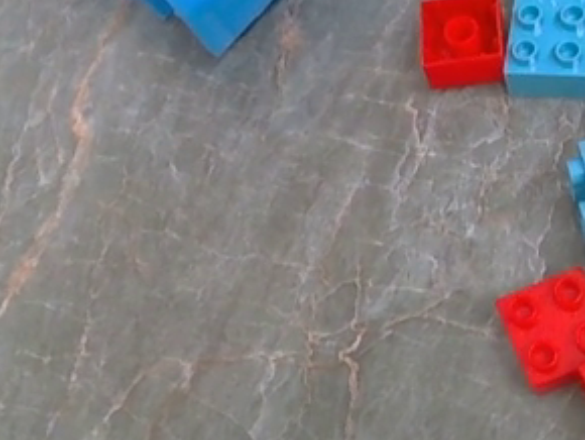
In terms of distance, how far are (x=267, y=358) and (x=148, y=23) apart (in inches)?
7.35

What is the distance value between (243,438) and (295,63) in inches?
6.43

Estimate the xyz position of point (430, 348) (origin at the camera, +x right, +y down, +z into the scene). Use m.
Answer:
(0.051, 0.047, 0.293)

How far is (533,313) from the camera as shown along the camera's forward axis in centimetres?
26.2

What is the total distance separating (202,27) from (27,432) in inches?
7.29

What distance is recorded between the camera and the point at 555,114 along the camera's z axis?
12.07 inches

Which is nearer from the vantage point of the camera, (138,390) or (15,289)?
(138,390)

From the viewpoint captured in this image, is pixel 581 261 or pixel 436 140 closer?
pixel 581 261

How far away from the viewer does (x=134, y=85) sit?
0.387 meters

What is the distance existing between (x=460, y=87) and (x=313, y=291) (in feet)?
0.339

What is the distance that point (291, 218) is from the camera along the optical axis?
1.088 feet

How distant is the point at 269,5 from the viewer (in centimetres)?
37.5

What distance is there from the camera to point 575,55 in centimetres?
28.8

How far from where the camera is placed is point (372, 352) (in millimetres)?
300

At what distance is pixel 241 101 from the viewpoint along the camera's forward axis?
361 millimetres

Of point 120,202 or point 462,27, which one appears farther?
point 120,202

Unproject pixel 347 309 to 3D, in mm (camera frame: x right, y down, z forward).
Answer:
(21, 34, 309)
